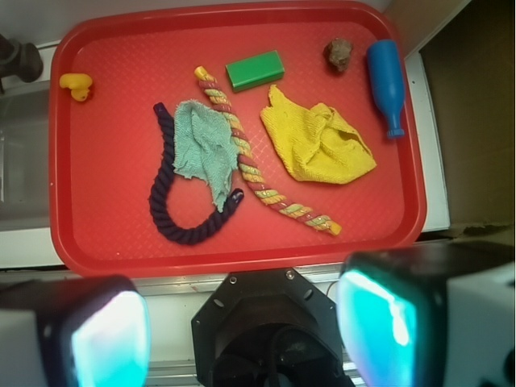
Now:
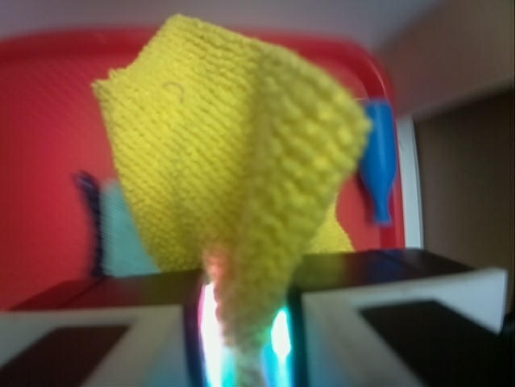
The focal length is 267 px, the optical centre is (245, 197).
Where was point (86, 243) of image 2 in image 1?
[163, 155]
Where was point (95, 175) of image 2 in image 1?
[168, 105]
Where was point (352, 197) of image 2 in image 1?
[370, 121]
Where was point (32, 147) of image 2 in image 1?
[126, 91]
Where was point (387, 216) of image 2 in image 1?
[400, 130]
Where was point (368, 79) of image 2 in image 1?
[376, 29]
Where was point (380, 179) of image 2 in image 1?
[391, 99]
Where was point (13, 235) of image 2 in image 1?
[110, 151]
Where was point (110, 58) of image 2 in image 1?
[179, 29]
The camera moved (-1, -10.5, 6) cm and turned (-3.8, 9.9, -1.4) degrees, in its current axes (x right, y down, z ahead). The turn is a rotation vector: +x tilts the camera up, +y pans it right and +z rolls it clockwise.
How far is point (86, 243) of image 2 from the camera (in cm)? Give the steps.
Match in image 1: (163, 155)
Lens distortion: small
Without the rotation = (163, 155) rotated by (3.8, -9.9, 1.4) degrees = (109, 130)
Disparity in y = 130 - 243 = -113 px
Pixels from centre = 130 - 197 = -67 px
Depth = (focal length * move down - pixels from centre * move ahead) / disparity = (267 * (-10.5) - (-67) * 6) / (-113) = (-2803.5 - (-402)) / (-113) = -2401.5 / (-113) = 21.3 cm
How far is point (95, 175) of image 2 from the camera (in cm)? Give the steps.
Match in image 1: (168, 105)
Lens distortion: small
Without the rotation = (168, 105) rotated by (3.8, -9.9, 1.4) degrees = (115, 75)
Disparity in y = 75 - 175 = -100 px
Pixels from centre = 75 - 197 = -122 px
Depth = (focal length * move down - pixels from centre * move ahead) / disparity = (267 * (-10.5) - (-122) * 6) / (-100) = (-2803.5 - (-732)) / (-100) = -2071.5 / (-100) = 20.7 cm
